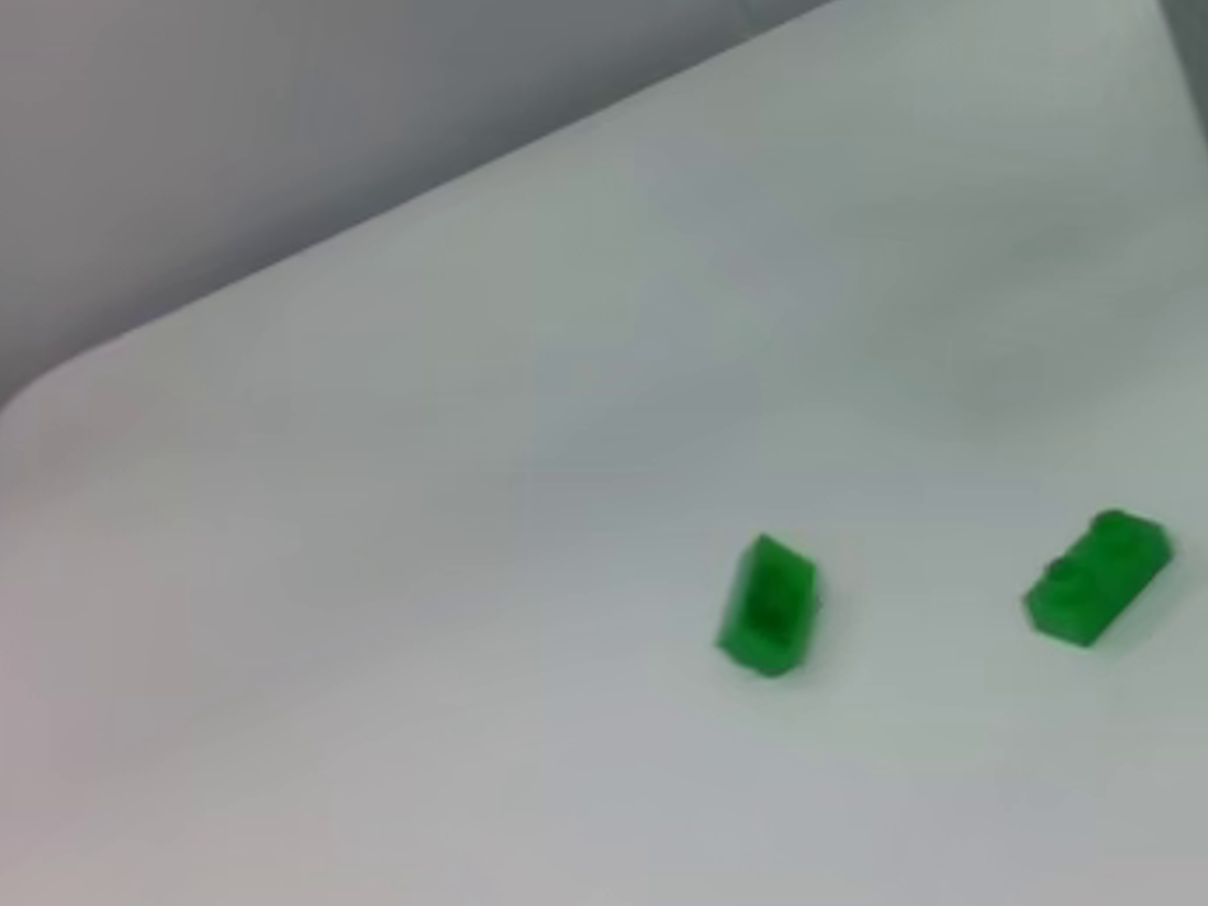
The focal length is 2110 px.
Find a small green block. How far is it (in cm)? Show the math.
Position in the image: (1104, 575)
Endpoints: (1045, 633), (1148, 523)
Span in pixels = √((1148 - 1045)² + (633 - 523)²) = 151 px
Actual span ≈ 3.3 cm
Depth = focal length × actual span / span in pixels = 2110 × 3.3 / 151 = 46.1 cm
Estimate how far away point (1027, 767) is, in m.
0.426
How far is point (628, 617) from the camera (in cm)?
51.9
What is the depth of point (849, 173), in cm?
67.5
